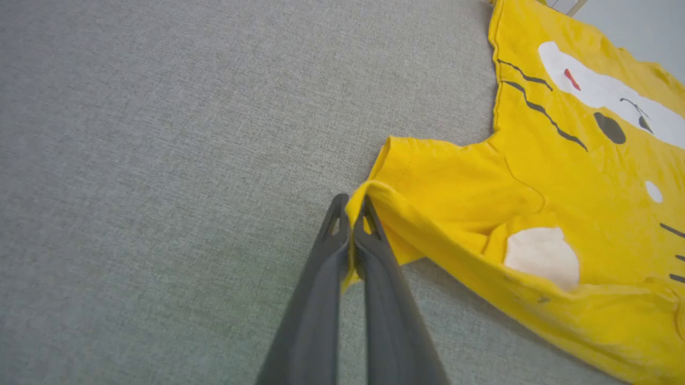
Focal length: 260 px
**More than 35 centimeters between the camera and the garment @ (x=562, y=177)? Return a boolean.**
False

**what depth is the spot at pixel (x=60, y=340) at
(in cm)**
About 9.2 centimeters

**how far away is the spot at pixel (x=564, y=116) from the garment @ (x=562, y=177)
(in cm)**
About 6.2 centimeters

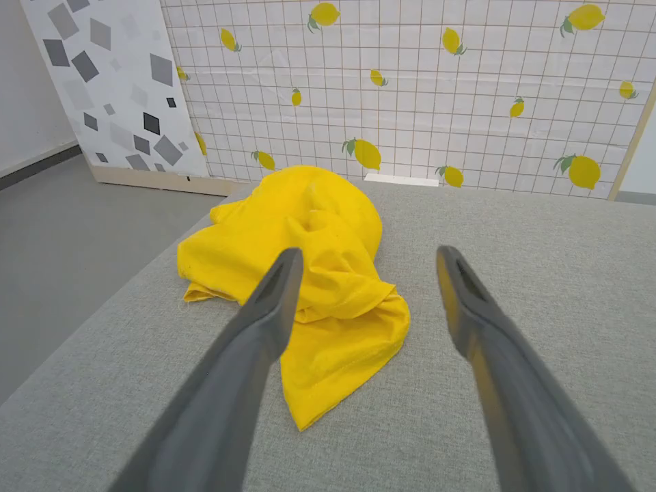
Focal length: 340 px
**More than 10 centimeters between the camera and the spot at pixel (x=242, y=277)? Return a boolean.**
True

**what depth is the spot at pixel (x=497, y=421) at
(in cm)**
About 6.3 centimeters

**how far away is the spot at pixel (x=602, y=411) from the spot at pixel (x=497, y=421)
(in cm)**
About 19.9 centimeters

